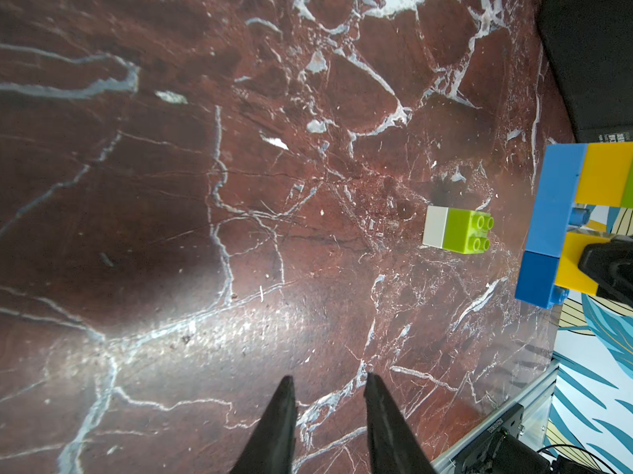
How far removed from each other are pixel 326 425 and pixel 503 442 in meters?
0.352

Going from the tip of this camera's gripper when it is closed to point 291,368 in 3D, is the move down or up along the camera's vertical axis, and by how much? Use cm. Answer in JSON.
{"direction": "down", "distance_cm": 3.0}

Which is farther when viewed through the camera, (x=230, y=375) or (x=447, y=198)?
(x=447, y=198)

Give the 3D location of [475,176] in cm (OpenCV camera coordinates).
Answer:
(15.9, -5.7, 25.7)

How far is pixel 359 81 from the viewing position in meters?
0.166

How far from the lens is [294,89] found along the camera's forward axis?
145 millimetres

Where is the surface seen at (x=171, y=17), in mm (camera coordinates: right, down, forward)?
(-60, -85, 112)

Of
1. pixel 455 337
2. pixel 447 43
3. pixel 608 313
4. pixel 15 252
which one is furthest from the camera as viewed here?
pixel 608 313

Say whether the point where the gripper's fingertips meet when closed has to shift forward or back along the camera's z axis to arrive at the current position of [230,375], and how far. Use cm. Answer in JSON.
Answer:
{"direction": "forward", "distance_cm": 5.7}

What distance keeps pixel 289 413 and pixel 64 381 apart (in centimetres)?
10.2

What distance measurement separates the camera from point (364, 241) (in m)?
0.191

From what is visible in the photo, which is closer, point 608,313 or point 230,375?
point 230,375

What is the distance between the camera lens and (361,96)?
169mm

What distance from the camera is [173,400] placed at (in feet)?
0.453

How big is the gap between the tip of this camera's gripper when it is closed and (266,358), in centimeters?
7.8

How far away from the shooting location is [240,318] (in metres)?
0.150

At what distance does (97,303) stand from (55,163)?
53mm

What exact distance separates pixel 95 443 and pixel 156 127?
134 millimetres

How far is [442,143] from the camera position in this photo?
0.222 m

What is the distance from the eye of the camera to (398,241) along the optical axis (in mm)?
211

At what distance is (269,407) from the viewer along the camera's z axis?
0.257ft

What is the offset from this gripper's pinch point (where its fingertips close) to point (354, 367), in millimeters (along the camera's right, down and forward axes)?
(25, 46, 112)

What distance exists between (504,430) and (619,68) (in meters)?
0.463

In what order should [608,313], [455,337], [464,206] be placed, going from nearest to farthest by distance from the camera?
[464,206] < [455,337] < [608,313]

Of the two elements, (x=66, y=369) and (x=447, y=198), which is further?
(x=447, y=198)

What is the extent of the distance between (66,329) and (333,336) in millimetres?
141

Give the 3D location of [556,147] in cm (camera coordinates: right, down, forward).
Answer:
(15.1, -5.3, 15.9)
